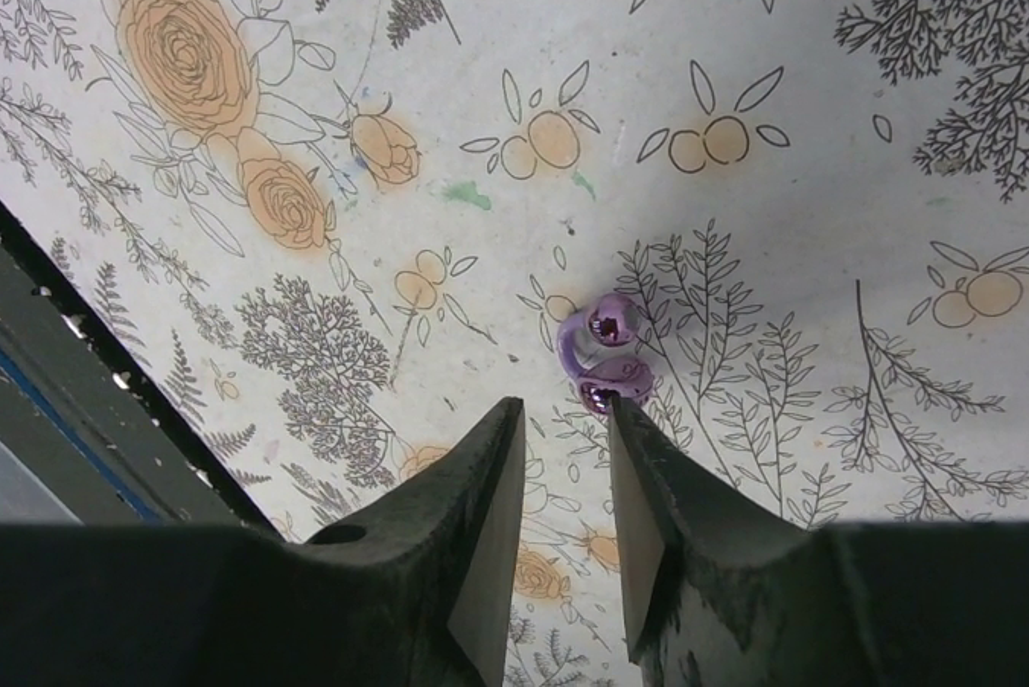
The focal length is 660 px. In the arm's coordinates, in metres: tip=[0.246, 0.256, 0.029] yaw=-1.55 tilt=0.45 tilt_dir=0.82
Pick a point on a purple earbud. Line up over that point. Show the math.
Purple earbud: at (618, 375)
Going straight down, the gripper lands at: (595, 355)
Error right in the image ≈ 0.007 m
Error up in the image ≈ -0.003 m
Image right, in the arm's axes = (cos(yaw), sin(yaw)) = (cos(-1.55), sin(-1.55)) = (0.021, -1.000)
Image up, in the arm's axes = (-sin(yaw), cos(yaw)) = (1.000, 0.021)
Move = error right × image right + error up × image up = 0.007 × (0.021, -1.000) + (-0.003) × (1.000, 0.021) = (-0.003, -0.007) m
Goal = tip + move = (0.246, 0.256) + (-0.003, -0.007) = (0.243, 0.249) m
Distance to move = √((-0.003)² + (-0.007)²) = 0.008 m
Lined up to begin with (within 0.02 m)? 0.008 < 0.02, so yes
